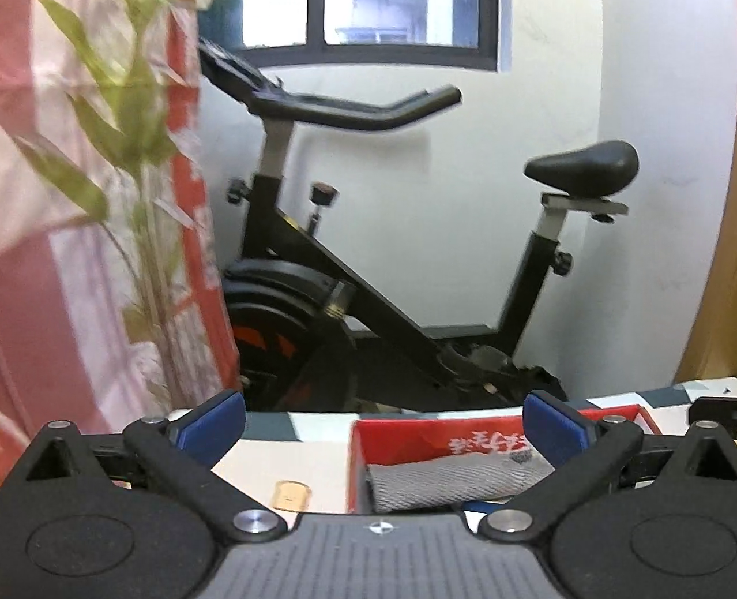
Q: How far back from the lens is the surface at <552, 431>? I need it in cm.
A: 11.5 centimeters.
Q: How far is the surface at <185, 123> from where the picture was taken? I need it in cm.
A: 58.3 centimeters.
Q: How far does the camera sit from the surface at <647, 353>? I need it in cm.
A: 80.5 centimeters.
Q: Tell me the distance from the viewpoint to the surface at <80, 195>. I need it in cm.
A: 35.8 centimeters.
